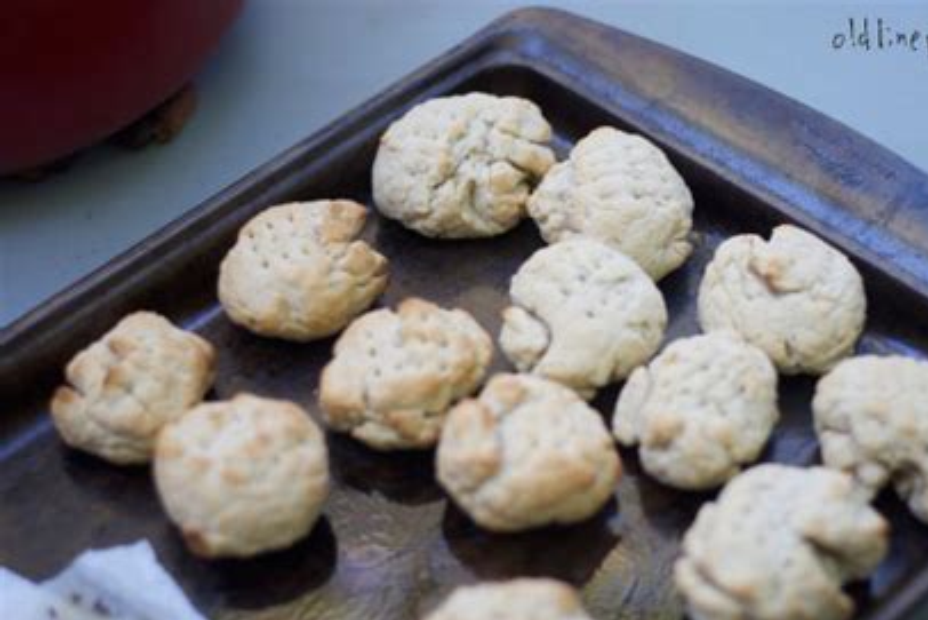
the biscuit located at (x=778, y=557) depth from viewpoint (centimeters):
53.2
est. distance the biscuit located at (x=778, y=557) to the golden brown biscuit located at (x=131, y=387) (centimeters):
18.2
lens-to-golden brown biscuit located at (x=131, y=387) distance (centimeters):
58.4
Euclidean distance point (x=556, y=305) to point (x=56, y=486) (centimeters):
14.6
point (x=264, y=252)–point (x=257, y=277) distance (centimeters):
0.8
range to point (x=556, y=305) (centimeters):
59.8
